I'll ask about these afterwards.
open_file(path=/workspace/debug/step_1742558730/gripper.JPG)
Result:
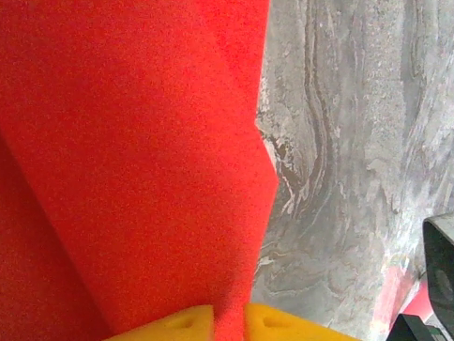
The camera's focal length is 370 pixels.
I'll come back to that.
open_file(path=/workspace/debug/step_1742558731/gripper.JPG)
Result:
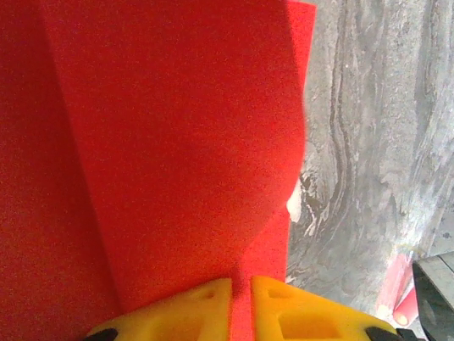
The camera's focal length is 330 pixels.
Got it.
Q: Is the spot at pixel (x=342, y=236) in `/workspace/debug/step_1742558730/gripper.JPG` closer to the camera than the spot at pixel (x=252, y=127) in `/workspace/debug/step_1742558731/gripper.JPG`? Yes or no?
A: No.
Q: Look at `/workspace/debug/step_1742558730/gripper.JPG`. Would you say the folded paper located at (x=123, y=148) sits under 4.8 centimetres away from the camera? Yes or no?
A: No.
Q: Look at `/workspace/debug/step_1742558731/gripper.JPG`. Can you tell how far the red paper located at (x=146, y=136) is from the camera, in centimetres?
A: Approx. 6.4 centimetres.
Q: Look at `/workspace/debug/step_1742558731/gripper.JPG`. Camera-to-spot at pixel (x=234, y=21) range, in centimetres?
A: Approx. 6.9 centimetres.
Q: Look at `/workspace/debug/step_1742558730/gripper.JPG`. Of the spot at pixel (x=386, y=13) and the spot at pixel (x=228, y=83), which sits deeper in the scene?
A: The spot at pixel (x=386, y=13).
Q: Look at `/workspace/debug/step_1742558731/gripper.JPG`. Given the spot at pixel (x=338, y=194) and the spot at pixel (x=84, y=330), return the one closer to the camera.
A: The spot at pixel (x=84, y=330).
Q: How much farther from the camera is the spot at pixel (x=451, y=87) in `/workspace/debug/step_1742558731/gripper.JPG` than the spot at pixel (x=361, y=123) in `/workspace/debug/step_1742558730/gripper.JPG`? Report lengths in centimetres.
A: 11.2 centimetres.
